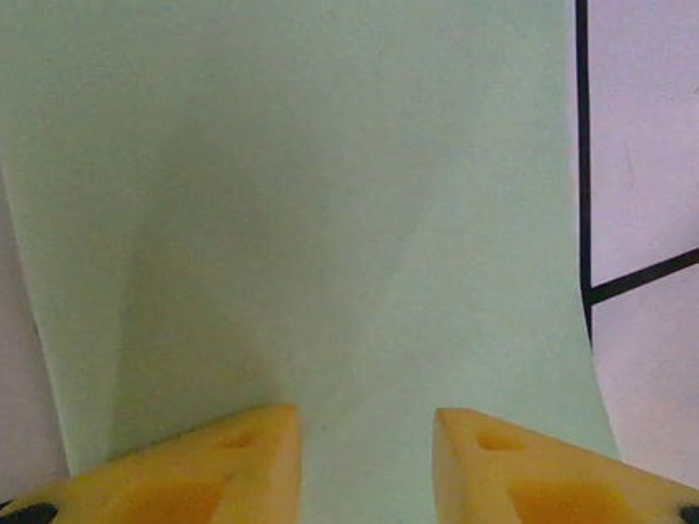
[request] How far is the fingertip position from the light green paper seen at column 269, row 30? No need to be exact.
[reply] 0.06m
